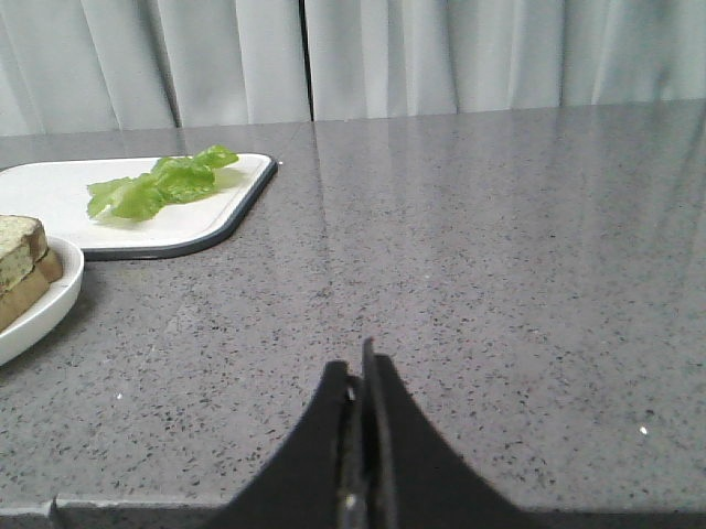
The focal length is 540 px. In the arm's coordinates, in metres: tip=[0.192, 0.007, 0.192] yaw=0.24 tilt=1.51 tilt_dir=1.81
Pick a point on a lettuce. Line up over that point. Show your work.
Lettuce: at (178, 181)
Where the gripper would land: below the image
Gap right in the image ≈ -0.159 m
Gap up in the image ≈ 0.366 m
Image right, in the arm's axes = (cos(yaw), sin(yaw)) = (cos(0.24), sin(0.24)) = (0.971, 0.238)
Image up, in the arm's axes = (-sin(yaw), cos(yaw)) = (-0.238, 0.971)
Move = gap right * image right + gap up * image up = -0.159 * (0.971, 0.238) + 0.366 * (-0.238, 0.971) = (-0.241, 0.318) m
Goal = tip + move = (0.192, 0.007) + (-0.241, 0.318) = (-0.049, 0.325) m
Length of the move = sqrt((-0.241)^2 + 0.318^2) = 0.399 m
Lined up already (within 0.02 m)? 0.399 >= 0.02, so no
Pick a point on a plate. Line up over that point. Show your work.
Plate: at (33, 325)
Where the gripper would land: below the image
Gap right in the image ≈ -0.173 m
Gap up in the image ≈ 0.147 m
Image right, in the arm's axes = (cos(yaw), sin(yaw)) = (cos(0.24), sin(0.24)) = (0.971, 0.238)
Image up, in the arm's axes = (-sin(yaw), cos(yaw)) = (-0.238, 0.971)
Move = gap right * image right + gap up * image up = -0.173 * (0.971, 0.238) + 0.147 * (-0.238, 0.971) = (-0.203, 0.102) m
Goal = tip + move = (0.192, 0.007) + (-0.203, 0.102) = (-0.011, 0.109) m
Length of the move = sqrt((-0.203)^2 + 0.102^2) = 0.227 m
Lined up already (within 0.02 m)? 0.227 >= 0.02, so no
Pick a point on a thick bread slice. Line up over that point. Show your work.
Thick bread slice: at (33, 287)
Where the gripper would land: below the image
Gap right in the image ≈ -0.202 m
Gap up in the image ≈ 0.200 m
Image right, in the arm's axes = (cos(yaw), sin(yaw)) = (cos(0.24), sin(0.24)) = (0.971, 0.238)
Image up, in the arm's axes = (-sin(yaw), cos(yaw)) = (-0.238, 0.971)
Move = gap right * image right + gap up * image up = -0.202 * (0.971, 0.238) + 0.200 * (-0.238, 0.971) = (-0.244, 0.146) m
Goal = tip + move = (0.192, 0.007) + (-0.244, 0.146) = (-0.052, 0.153) m
Length of the move = sqrt((-0.244)^2 + 0.146^2) = 0.284 m
Lined up already (within 0.02 m)? 0.284 >= 0.02, so no
